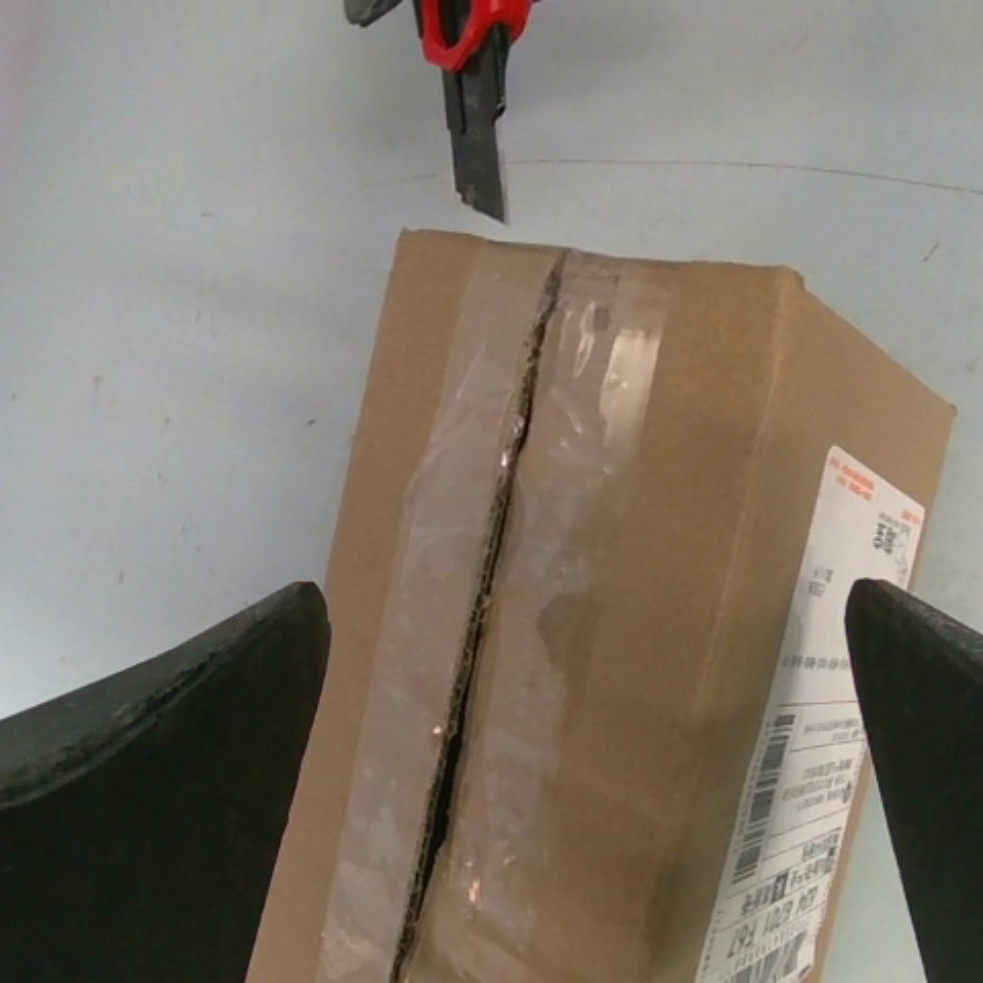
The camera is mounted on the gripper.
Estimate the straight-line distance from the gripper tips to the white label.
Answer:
The fingertips are 0.073 metres from the white label.
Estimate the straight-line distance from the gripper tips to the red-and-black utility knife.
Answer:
The fingertips are 0.122 metres from the red-and-black utility knife.
